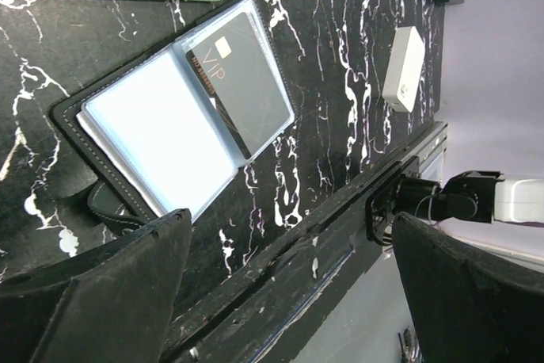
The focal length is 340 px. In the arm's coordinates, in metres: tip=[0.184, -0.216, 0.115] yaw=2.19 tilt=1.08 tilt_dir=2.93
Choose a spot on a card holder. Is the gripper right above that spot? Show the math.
Card holder: pixel (146, 157)
Going straight down, the gripper lands at: (164, 184)
Error right in the image ≈ -0.009 m
Error up in the image ≈ 0.018 m
Image right, in the arm's axes = (cos(yaw), sin(yaw)) = (cos(2.19), sin(2.19)) = (-0.580, 0.814)
Image up, in the arm's axes = (-sin(yaw), cos(yaw)) = (-0.814, -0.580)
Move = error right * image right + error up * image up = -0.009 * (-0.580, 0.814) + 0.018 * (-0.814, -0.580) = (-0.009, -0.018) m
New position = tip + move = (0.184, -0.216) + (-0.009, -0.018) = (0.175, -0.234) m
Distance to move = sqrt((-0.009)^2 + (-0.018)^2) = 0.02012 m
Lined up (within 0.02 m)? 0.02012 >= 0.02, so no
